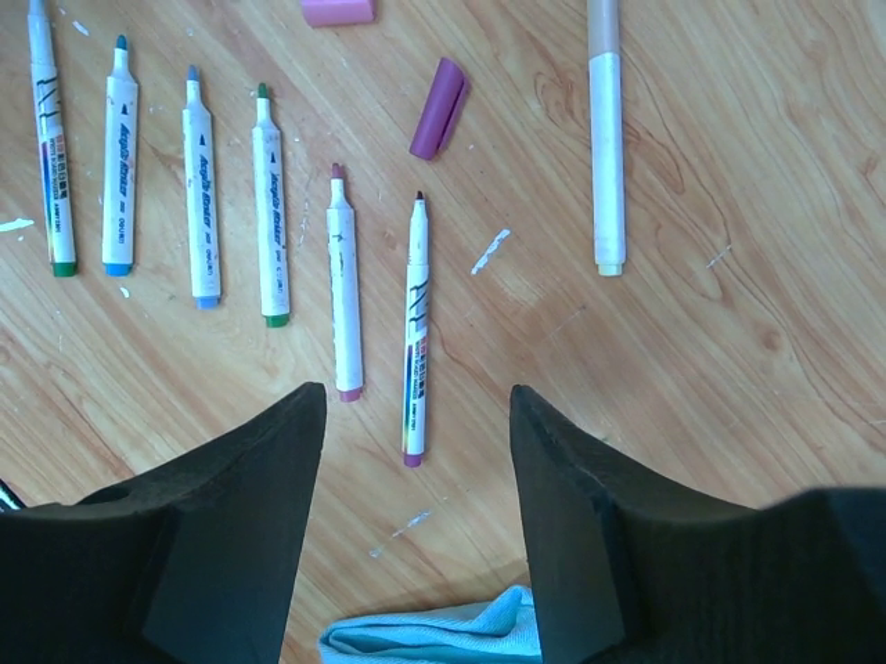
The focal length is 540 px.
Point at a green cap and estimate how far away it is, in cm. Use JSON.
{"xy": [60, 269], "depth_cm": 26.6}
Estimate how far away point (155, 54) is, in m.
0.250
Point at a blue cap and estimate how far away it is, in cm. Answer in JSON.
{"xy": [112, 269], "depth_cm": 26.3}
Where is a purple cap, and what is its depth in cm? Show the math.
Pixel: (450, 86)
Endpoints: (425, 158), (458, 65)
Size in pixels = √((458 - 425)² + (158 - 65)²) = 99 px
Physical size ≈ 4.1 cm
Depth = focal length · physical size / size in pixels = 540 · 4.1 / 99 = 22.4 cm
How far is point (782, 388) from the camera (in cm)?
25.0
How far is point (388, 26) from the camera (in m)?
0.238
